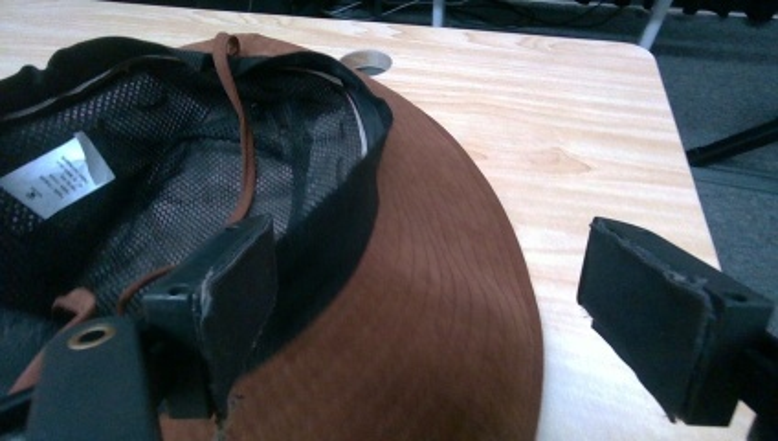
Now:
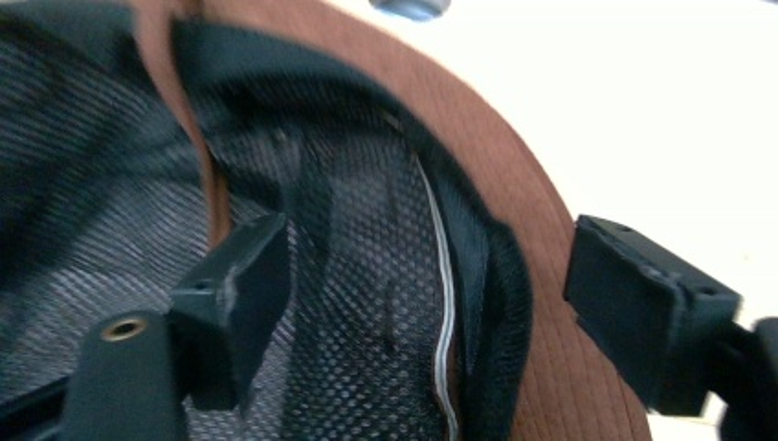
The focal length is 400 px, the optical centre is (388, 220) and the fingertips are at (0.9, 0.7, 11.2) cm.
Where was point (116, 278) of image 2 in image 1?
[185, 206]
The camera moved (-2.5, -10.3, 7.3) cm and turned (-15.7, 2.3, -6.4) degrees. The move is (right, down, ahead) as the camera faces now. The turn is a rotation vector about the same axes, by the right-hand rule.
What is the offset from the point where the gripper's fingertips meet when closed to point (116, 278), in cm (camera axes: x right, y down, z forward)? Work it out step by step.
In image 1: (185, 206)
Lens distortion: small
Corrected for the turn = (185, 206) rotated by (15.7, -2.3, 6.4) degrees = (161, 65)
Shift in y = 65 − 278 = -213 px
Pixels from centre = 65 − 220 = -155 px
Depth = (focal length × move down − pixels from centre × move ahead) ÷ shift = (400 × (-10.3) − (-155) × 7.3) ÷ (-213) = (-4120 − (-1131.5)) ÷ (-213) = -2988.5 ÷ (-213) = 14.0 cm
Right of the camera = (x − centre x) × depth ÷ focal length = (116 − 388) × 14.0 ÷ 400 = -9.5 cm
Down from the camera = (y − centre y) × depth ÷ focal length = (278 − 220) × 14.0 ÷ 400 = 2.0 cm
Offset = (right, down, depth) − fingertips = (-9.5, 2.0, 14.0) − (0.9, 0.7, 11.2) = (-10.4, 1.3, 2.8) cm
Is that point where the fingertips would close? no
